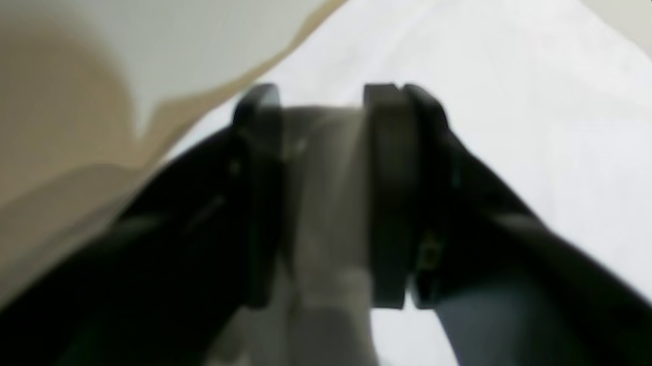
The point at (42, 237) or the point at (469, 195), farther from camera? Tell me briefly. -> Probably the point at (42, 237).
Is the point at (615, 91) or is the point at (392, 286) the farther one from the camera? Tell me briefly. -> The point at (615, 91), I'd say.
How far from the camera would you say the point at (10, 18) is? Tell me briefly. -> It's about 15.3 cm away.
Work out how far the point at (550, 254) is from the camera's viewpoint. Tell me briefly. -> Depth: 7.0 cm.
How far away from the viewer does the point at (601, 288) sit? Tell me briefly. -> Approximately 6.4 cm.
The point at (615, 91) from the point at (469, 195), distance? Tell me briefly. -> 25.8 cm or so.
